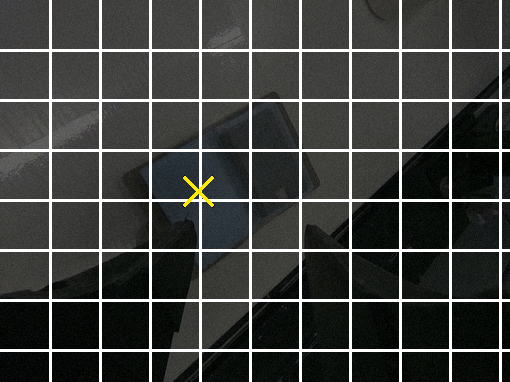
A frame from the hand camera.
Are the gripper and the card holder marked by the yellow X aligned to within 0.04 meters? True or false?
False.
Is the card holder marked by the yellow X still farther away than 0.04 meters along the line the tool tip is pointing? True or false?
True.
